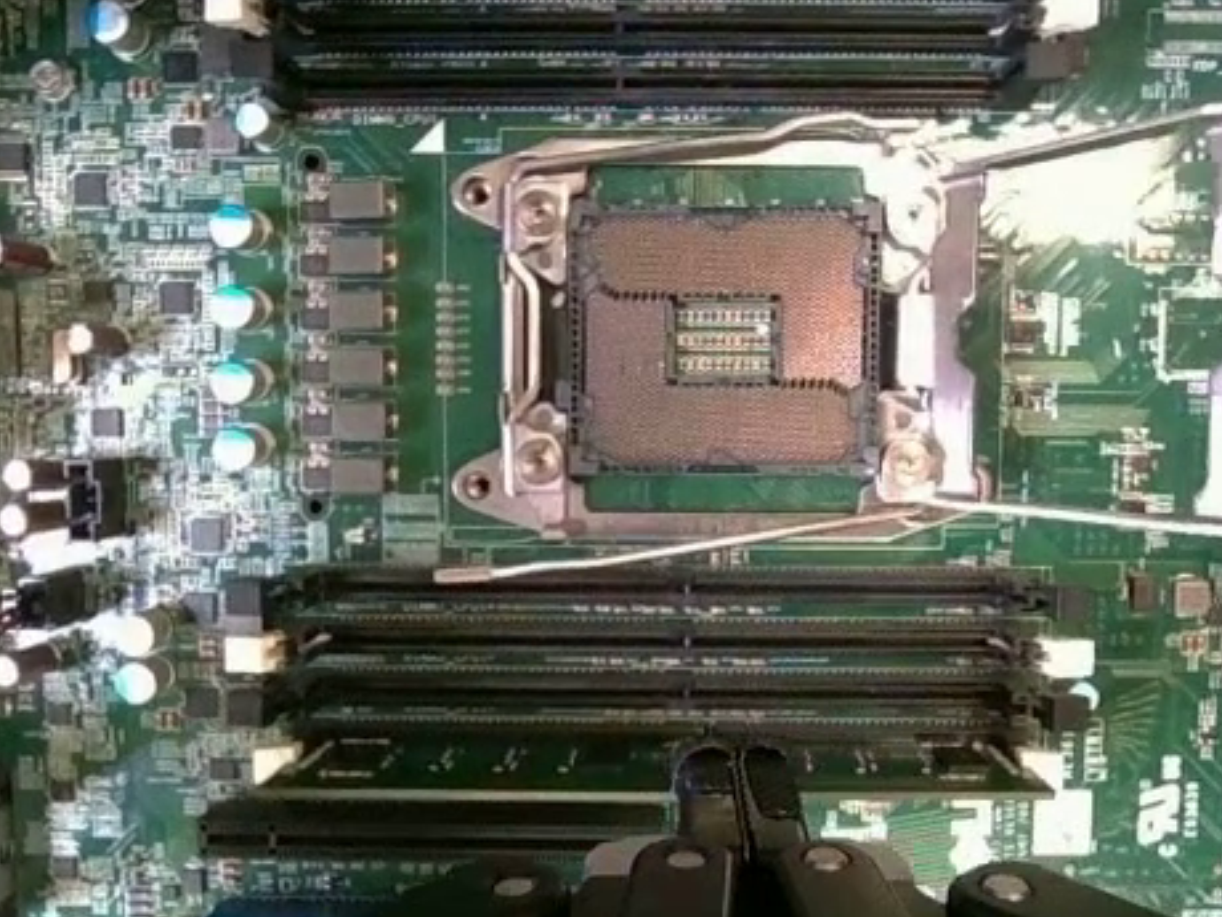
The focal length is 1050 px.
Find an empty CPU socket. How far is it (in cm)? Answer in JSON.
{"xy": [723, 325], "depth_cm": 19.9}
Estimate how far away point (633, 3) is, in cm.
19.7
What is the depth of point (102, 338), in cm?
19.4
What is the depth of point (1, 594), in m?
0.186
